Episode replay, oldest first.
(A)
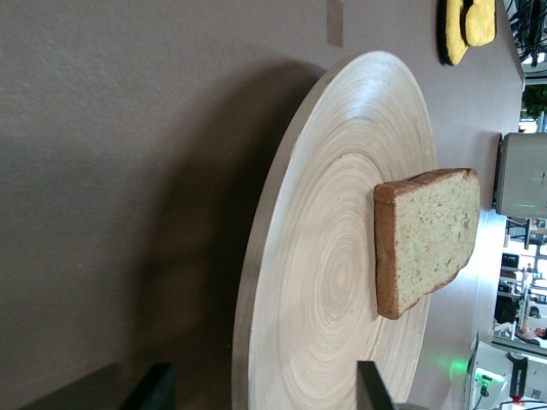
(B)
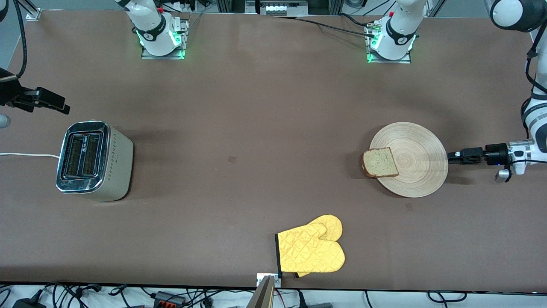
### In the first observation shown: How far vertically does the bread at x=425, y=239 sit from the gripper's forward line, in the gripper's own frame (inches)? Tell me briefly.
Roughly 1.4 inches up.

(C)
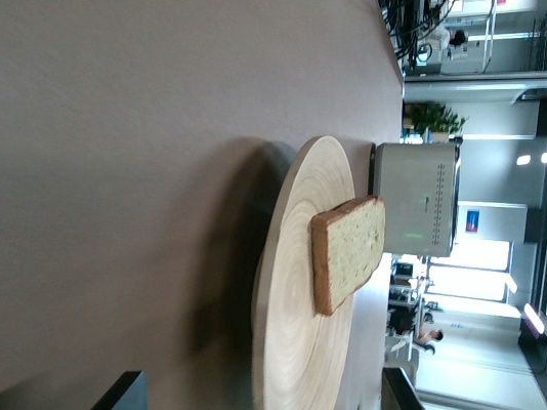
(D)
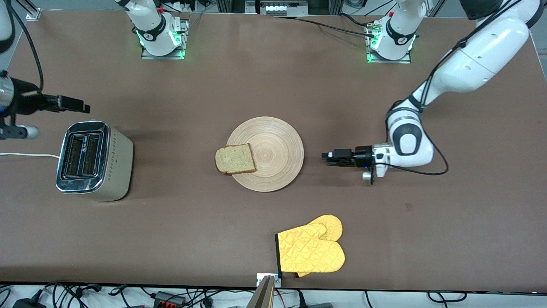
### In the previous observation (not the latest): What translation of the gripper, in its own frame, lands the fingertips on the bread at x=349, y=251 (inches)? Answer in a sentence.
Move 2.9 inches right, 0.4 inches up and 10.9 inches forward.

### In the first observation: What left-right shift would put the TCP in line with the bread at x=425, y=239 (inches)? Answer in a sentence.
It's 5.0 inches right.

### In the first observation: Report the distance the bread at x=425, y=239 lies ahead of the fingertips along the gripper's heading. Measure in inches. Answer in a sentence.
I'd say 7.4 inches.

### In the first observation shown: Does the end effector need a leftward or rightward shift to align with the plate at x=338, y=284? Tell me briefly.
My answer: right.

